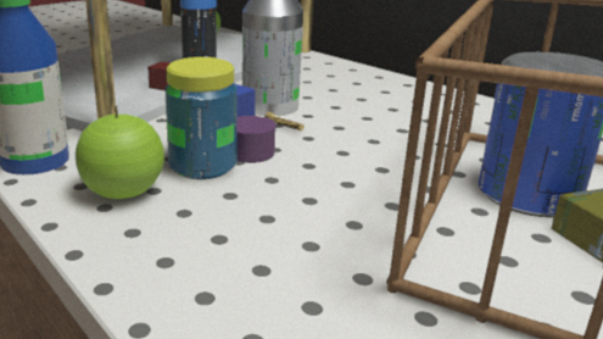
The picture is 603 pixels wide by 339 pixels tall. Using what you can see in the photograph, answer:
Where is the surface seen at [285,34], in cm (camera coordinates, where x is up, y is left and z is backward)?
(14.3, 1.8, -58.3)

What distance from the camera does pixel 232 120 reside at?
463mm

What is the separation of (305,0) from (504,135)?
48.8 centimetres

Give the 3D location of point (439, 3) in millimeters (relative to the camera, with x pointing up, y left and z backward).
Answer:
(246, -199, -846)

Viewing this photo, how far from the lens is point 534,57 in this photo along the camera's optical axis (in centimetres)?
44.9

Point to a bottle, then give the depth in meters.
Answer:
(23, 87), 0.427 meters

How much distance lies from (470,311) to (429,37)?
2.012ft

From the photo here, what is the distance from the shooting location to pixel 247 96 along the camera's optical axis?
0.557 m

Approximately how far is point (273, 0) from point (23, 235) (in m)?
0.341

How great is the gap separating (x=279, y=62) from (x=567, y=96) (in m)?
0.281

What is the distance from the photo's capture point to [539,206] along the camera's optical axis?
17.60 inches

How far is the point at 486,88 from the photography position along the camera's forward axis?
0.837 metres

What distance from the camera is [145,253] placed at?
1.221ft

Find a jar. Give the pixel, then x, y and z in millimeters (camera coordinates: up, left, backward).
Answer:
(201, 117), at (42, 82, -442)

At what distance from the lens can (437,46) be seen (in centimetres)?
31.6

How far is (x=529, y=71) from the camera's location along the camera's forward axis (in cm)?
27.7
